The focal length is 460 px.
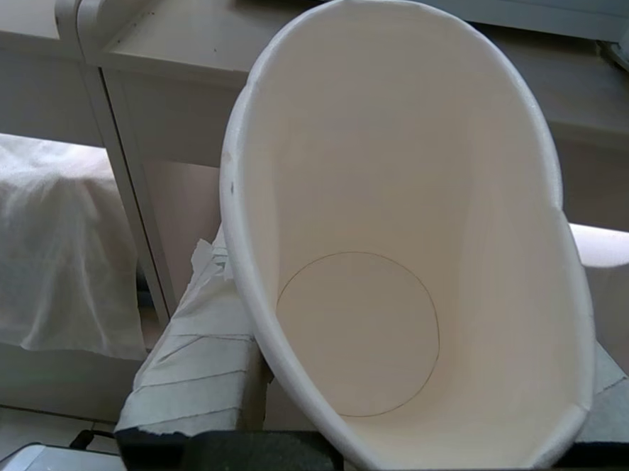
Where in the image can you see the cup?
[396,214]

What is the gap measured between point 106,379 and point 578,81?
83.2cm

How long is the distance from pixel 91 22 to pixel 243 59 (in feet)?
0.35

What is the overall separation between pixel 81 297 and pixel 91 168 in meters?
0.19

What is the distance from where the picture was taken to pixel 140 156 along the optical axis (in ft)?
1.40

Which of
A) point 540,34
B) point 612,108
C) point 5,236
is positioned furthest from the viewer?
point 5,236

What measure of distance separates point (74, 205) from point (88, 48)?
0.36 m

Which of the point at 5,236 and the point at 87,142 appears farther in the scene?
the point at 5,236

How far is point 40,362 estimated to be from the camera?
79.4cm

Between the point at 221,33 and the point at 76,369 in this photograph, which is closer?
the point at 221,33

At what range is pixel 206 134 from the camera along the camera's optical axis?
15.42 inches

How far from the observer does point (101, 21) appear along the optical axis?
1.096ft

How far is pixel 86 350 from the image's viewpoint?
718 millimetres

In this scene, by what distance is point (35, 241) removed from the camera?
26.58 inches

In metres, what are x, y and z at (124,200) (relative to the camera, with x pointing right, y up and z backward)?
(-0.193, 0.035, -0.472)

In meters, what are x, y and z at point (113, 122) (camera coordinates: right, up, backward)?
(-0.173, 0.098, -0.402)

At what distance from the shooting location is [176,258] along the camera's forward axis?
577mm

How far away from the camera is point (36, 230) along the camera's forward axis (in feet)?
2.19
